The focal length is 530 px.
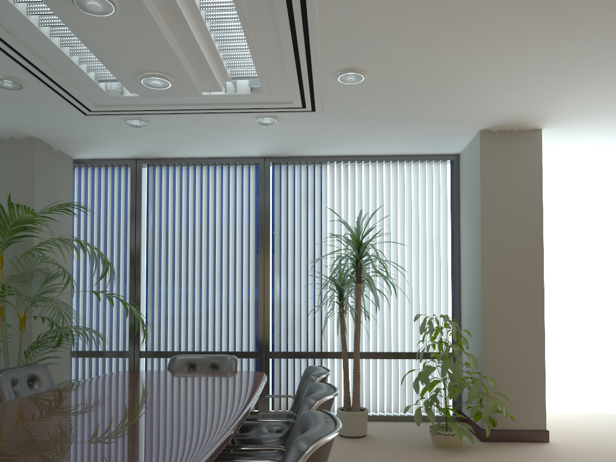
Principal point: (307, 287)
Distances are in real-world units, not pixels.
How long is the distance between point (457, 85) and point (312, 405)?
9.48 feet

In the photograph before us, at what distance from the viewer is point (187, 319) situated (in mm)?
6308

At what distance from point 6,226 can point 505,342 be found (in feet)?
15.3

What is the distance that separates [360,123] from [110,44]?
99.7 inches

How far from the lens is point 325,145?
5.74 metres

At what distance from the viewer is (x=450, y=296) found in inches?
243

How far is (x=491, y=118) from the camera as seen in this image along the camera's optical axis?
4907 millimetres

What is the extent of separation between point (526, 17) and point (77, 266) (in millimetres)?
5376

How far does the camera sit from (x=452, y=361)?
4767 millimetres

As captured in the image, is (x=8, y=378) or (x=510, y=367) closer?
(x=8, y=378)

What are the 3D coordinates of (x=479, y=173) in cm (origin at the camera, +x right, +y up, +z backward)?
(169, 112, -522)

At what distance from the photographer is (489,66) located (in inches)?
151

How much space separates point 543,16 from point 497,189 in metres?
2.18

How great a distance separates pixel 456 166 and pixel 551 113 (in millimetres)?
1383

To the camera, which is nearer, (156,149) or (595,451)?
(595,451)

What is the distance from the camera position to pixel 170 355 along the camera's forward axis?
20.2 ft

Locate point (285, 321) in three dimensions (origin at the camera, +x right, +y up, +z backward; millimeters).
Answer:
(-263, -398, -6193)

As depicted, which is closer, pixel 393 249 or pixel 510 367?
pixel 510 367

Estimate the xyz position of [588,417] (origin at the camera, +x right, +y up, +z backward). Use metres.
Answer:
(3.29, -1.53, -6.24)

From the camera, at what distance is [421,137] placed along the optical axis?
17.9 ft

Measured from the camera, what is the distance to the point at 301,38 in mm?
3403

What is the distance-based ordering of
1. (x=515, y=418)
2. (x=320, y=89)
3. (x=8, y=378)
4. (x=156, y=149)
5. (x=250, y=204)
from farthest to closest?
(x=250, y=204) → (x=156, y=149) → (x=515, y=418) → (x=320, y=89) → (x=8, y=378)

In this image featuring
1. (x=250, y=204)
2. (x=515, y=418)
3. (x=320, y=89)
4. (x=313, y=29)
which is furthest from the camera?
(x=250, y=204)
